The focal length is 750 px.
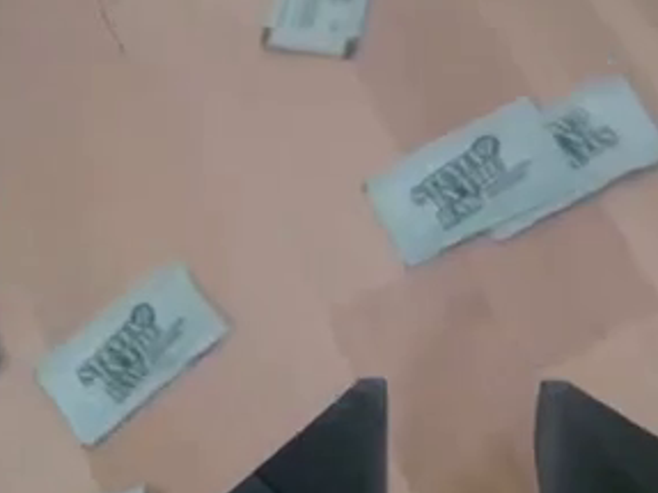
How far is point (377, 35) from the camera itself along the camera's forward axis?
26.8 centimetres

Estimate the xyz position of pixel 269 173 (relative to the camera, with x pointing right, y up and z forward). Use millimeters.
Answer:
(-20, 25, 264)

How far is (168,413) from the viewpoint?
0.249 m

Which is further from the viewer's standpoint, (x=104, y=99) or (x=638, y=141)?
(x=104, y=99)

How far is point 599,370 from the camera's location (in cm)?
21.9

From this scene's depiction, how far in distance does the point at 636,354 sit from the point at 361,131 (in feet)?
0.384

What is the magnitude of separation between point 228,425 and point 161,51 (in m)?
0.142

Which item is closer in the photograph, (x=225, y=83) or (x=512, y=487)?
(x=512, y=487)

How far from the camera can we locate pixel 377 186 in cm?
25.2

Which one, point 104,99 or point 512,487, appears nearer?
point 512,487

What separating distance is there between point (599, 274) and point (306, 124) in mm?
112

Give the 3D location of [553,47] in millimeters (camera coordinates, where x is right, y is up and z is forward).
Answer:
(77, 68, 251)

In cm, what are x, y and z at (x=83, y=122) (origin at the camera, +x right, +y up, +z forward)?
(-9.1, 4.6, 28.7)

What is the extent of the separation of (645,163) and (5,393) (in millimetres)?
230

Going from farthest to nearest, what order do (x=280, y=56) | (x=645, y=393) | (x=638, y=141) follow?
(x=280, y=56) → (x=638, y=141) → (x=645, y=393)

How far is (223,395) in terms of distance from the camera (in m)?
0.246

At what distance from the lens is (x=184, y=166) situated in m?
0.272

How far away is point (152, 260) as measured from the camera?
0.870 ft

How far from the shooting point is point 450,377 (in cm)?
23.0

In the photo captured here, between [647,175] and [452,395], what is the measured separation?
0.308ft

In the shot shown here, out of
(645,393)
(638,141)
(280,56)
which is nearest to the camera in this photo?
(645,393)

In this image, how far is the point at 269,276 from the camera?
25.3 cm

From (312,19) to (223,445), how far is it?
154 mm
